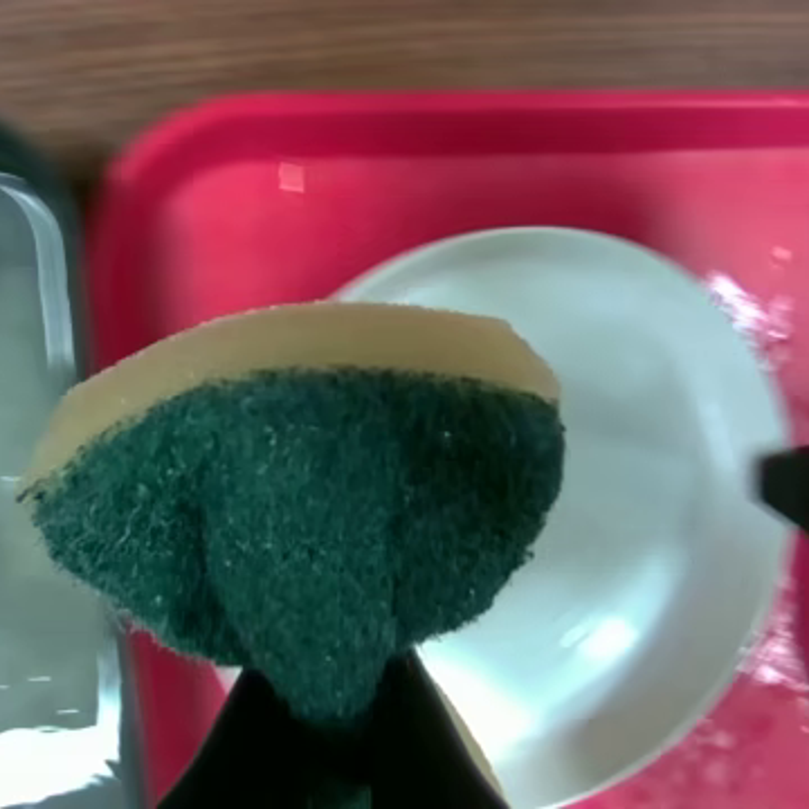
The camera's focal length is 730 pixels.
Set the gripper width for the green sponge at pixel (300,515): how wide is it?
A: 0.078 metres B: 0.039 metres C: 0.020 metres
=> B: 0.039 metres
Need depth of the green sponge at pixel (300,515) from the camera.
A: 0.068 metres B: 0.124 metres
=> A: 0.068 metres
What depth does the camera see the plate at pixel (585,673) at?
A: 0.988 metres B: 0.253 metres C: 0.500 metres D: 1.952 metres
=> B: 0.253 metres
